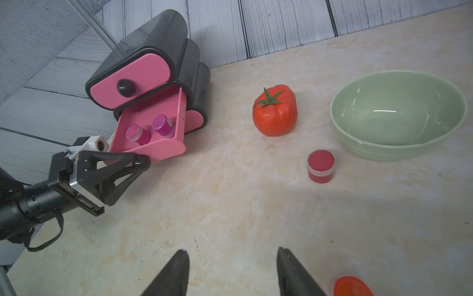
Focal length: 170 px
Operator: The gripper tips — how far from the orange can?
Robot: 12.8 cm
